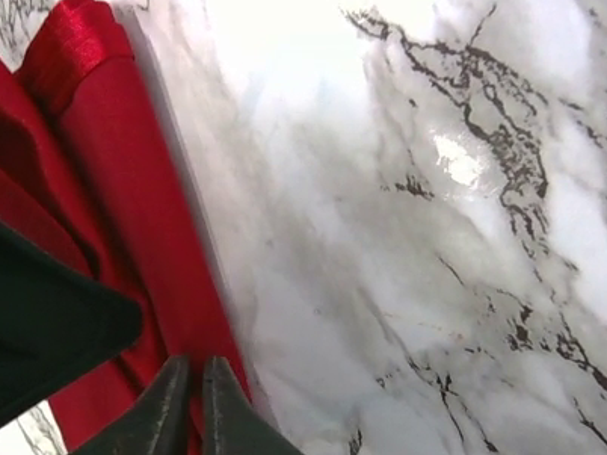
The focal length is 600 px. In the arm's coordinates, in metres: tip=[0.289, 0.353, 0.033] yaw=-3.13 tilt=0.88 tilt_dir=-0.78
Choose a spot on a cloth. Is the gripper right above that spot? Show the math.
Cloth: at (55, 144)
Where the gripper would land: (234, 352)
Gap right in the picture ≈ -0.045 m
Gap up in the picture ≈ 0.055 m
Picture right, in the arm's axes = (cos(yaw), sin(yaw)) = (cos(-3.13), sin(-3.13)) = (-1.000, -0.012)
Picture up, in the arm's axes = (-sin(yaw), cos(yaw)) = (0.012, -1.000)
Move = gap right × picture right + gap up × picture up = -0.045 × (-1.000, -0.012) + 0.055 × (0.012, -1.000) = (0.046, -0.054) m
Goal = tip + move = (0.289, 0.353) + (0.046, -0.054) = (0.335, 0.299) m
Distance to move = √(0.046² + (-0.054)²) = 0.071 m
Lined up (within 0.02 m)? 0.071 ≥ 0.02, so no
